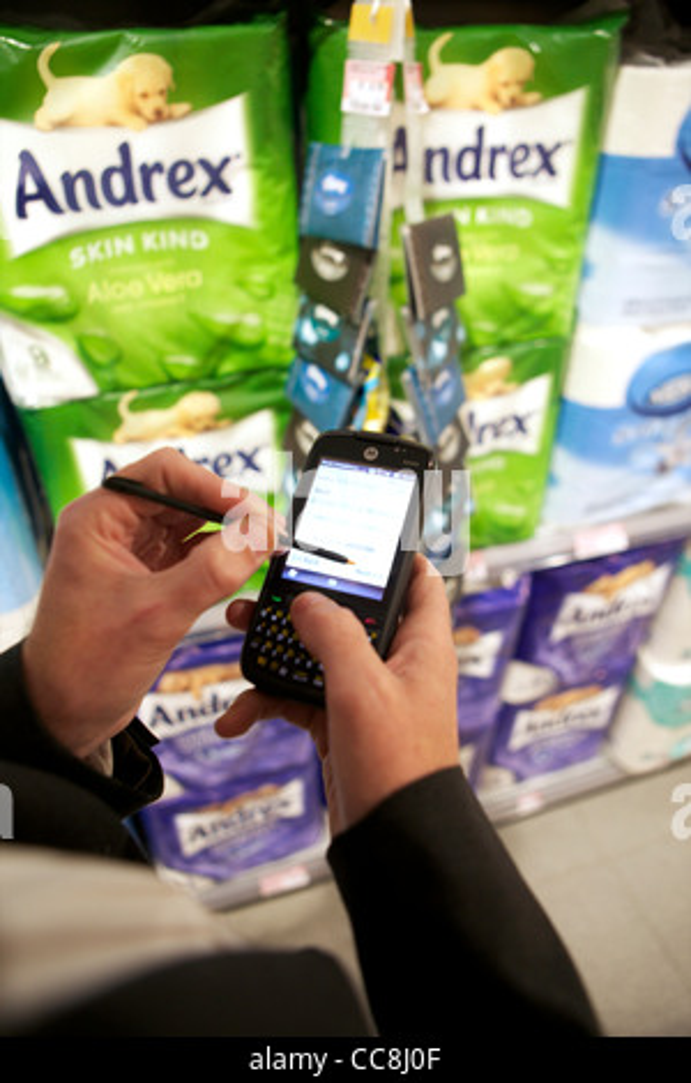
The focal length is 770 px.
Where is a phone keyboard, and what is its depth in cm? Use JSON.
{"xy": [289, 646], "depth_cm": 32.9}
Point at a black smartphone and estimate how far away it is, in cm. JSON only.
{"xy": [342, 551], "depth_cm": 34.2}
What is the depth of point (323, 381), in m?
0.387
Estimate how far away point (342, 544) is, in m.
0.343
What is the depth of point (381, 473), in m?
0.348
